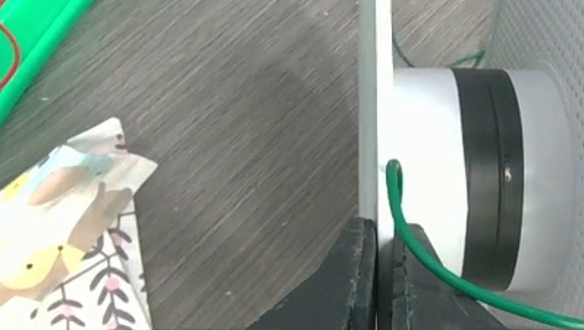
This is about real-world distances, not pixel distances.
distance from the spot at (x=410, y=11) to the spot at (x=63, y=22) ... 18.7 centimeters
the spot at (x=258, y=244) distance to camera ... 33.4 centimeters
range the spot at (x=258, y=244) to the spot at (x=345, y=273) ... 22.9 centimeters
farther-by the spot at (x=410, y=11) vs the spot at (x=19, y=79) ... 7.0 centimeters
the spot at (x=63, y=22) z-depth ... 31.1 centimeters
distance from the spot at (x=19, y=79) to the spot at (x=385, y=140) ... 22.1 centimeters
